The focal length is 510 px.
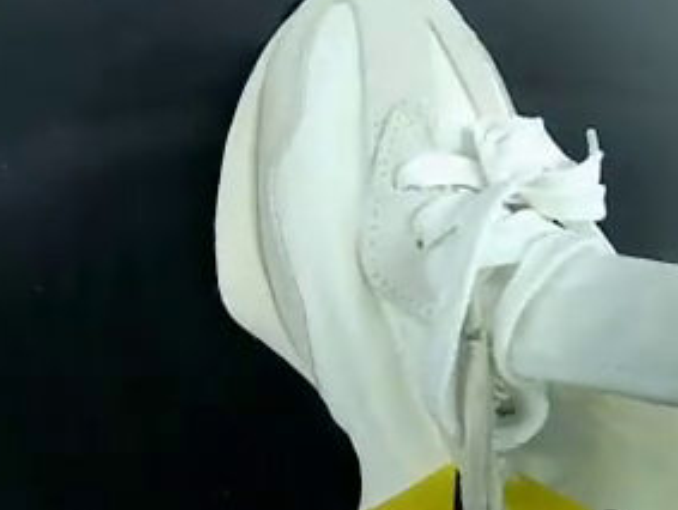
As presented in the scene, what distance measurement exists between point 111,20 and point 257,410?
0.170 metres

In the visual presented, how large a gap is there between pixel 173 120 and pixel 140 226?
1.67 inches

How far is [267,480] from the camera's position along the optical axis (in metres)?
0.173

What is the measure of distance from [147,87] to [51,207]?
5.9 centimetres

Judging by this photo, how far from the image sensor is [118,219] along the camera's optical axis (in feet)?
0.580

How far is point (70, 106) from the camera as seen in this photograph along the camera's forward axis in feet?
0.584

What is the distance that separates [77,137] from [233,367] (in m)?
0.107

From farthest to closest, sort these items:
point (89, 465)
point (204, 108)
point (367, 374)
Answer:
1. point (204, 108)
2. point (89, 465)
3. point (367, 374)

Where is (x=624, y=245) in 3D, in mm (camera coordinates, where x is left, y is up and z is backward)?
(-147, 6, -234)

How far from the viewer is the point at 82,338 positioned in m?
0.166

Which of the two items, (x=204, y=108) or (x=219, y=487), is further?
(x=204, y=108)

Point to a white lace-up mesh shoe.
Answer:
(418, 238)

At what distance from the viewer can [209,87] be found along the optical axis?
0.635ft

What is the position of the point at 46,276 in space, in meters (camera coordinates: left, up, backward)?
(0.111, -0.007, -0.166)

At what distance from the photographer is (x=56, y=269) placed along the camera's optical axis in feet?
0.551

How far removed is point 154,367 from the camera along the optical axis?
0.171m

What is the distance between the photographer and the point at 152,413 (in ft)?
0.551
